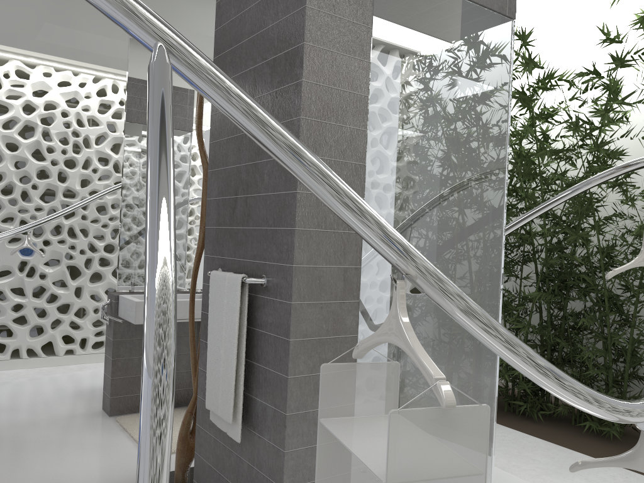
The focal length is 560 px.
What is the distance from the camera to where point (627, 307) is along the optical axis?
505 centimetres

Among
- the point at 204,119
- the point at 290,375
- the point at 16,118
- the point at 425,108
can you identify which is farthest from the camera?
the point at 16,118

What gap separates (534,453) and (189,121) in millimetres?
3529

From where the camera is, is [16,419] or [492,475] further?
[16,419]

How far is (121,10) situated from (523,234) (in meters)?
4.88

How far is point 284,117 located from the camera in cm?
209

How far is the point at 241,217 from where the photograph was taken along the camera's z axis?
2.34 meters

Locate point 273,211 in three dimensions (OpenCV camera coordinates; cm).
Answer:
(-19, -11, 213)

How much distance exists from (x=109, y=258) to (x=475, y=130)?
4.77m

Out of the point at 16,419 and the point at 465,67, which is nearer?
the point at 465,67

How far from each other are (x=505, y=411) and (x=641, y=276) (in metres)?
1.69

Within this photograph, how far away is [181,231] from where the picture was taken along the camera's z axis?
426 centimetres

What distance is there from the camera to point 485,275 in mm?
2610

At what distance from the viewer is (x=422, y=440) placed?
0.97m

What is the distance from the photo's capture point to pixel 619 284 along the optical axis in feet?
15.7

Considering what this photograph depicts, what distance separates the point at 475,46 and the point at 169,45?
192 cm

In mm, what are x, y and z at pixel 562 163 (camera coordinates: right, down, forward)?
(2426, -790, 5624)

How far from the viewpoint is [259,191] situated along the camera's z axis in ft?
7.30

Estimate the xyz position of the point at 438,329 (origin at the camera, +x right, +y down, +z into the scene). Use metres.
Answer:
(0.51, 0.38, 2.43)

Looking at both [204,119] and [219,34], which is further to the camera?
[204,119]

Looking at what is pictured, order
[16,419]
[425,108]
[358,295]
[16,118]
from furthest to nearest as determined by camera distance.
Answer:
[16,118] > [16,419] > [425,108] > [358,295]

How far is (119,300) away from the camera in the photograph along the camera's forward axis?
3.86m

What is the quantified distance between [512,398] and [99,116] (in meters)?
5.10
